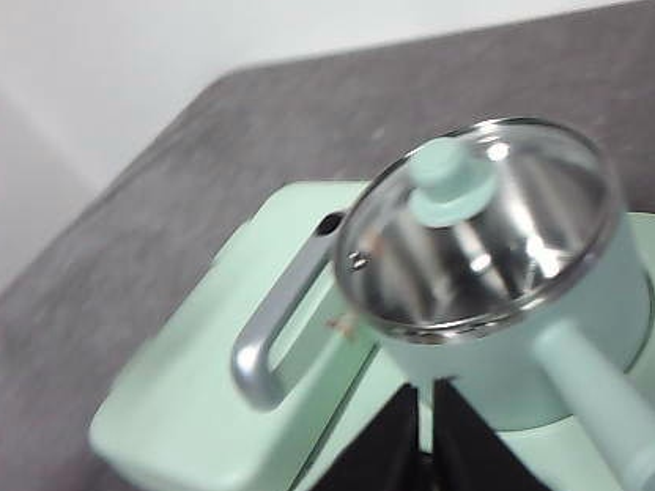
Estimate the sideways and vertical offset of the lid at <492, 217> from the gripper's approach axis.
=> 34 millimeters right and 46 millimeters down.
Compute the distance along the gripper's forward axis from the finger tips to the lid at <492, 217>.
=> 224 millimeters.
